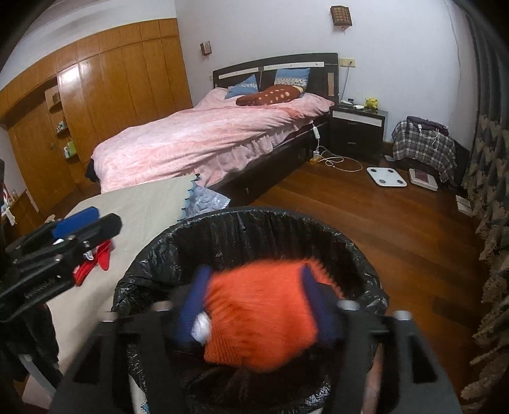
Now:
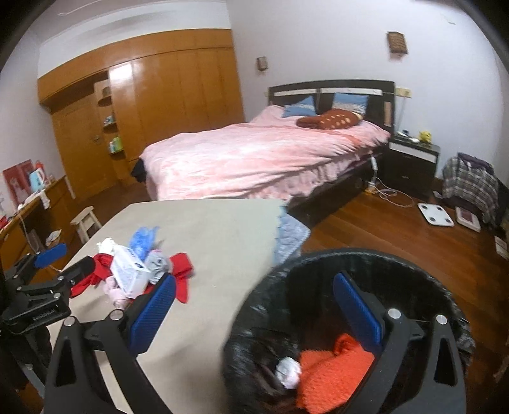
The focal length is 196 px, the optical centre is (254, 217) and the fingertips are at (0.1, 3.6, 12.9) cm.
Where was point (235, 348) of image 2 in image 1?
[119, 292]
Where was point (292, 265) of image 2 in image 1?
[178, 226]
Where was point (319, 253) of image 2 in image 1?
[205, 214]
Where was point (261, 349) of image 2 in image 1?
[151, 297]
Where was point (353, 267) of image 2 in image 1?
[242, 224]
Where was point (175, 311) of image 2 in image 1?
[94, 275]
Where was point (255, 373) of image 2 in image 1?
[131, 311]
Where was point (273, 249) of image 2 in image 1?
[178, 218]
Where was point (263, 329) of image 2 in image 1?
[145, 279]
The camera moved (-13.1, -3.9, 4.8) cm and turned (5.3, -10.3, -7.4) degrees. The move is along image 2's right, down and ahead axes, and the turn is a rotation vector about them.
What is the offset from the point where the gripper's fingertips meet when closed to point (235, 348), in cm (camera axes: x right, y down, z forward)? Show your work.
Match in image 1: (119, 292)
Lens distortion: too large to triangulate
Estimated depth ~ 16.7 cm
Right of the camera ~ -2.0 cm
Down from the camera ~ 13.5 cm
Offset = (right, down, depth) - fingertips = (-2.0, 13.5, 16.7) - (0.1, 3.6, 12.9) = (-2.1, 9.9, 3.8) cm
Is that point where the fingertips would close? no
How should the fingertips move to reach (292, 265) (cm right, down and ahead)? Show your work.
Match in image 1: (178, 226)
Lens distortion: too large to triangulate
Estimated depth ~ 28.6 cm
Right of the camera ~ 5.7 cm
Down from the camera ~ 7.3 cm
Offset = (right, down, depth) - fingertips = (5.7, 7.3, 28.6) - (0.1, 3.6, 12.9) = (5.6, 3.7, 15.7) cm
Is that point where the fingertips would close? no
